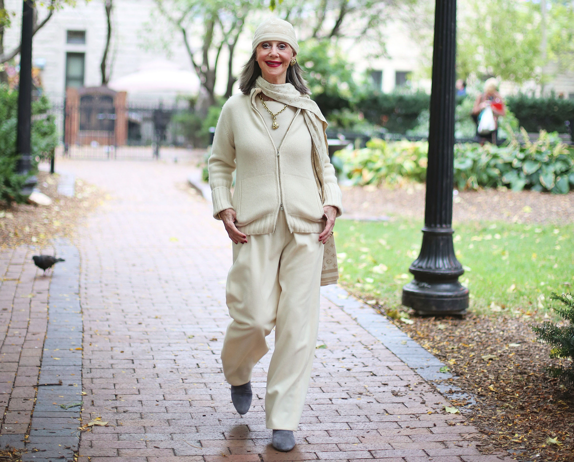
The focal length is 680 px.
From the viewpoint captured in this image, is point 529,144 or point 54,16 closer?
point 529,144

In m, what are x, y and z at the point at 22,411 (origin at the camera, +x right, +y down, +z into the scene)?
(-1.37, 0.94, 3.52)

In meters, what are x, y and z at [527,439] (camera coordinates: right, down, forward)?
(1.20, 1.04, 3.38)

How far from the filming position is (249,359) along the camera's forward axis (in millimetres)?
3348

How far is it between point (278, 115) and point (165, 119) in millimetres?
20835

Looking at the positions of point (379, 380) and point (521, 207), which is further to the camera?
point (521, 207)

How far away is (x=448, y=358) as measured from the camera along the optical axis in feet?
15.2

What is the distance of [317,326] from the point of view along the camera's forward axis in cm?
330

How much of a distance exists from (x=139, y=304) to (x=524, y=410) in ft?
11.0

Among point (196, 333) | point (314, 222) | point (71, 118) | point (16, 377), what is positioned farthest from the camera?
point (71, 118)

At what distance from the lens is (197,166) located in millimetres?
15141

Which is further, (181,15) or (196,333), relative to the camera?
(181,15)

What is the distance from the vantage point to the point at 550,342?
3.83 metres

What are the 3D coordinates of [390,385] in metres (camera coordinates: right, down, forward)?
(0.63, 0.94, 4.12)

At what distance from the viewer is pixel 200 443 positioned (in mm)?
3283

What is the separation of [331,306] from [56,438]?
317 centimetres

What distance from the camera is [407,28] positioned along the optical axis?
74.2ft

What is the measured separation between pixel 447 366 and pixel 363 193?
887 centimetres

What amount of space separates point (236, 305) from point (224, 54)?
90.2ft

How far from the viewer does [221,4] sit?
17953 millimetres

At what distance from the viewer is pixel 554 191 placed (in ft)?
41.1

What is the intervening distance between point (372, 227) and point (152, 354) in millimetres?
5936

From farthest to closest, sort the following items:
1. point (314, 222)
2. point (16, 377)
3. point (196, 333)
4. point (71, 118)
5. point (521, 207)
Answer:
point (71, 118) > point (521, 207) > point (196, 333) > point (16, 377) > point (314, 222)
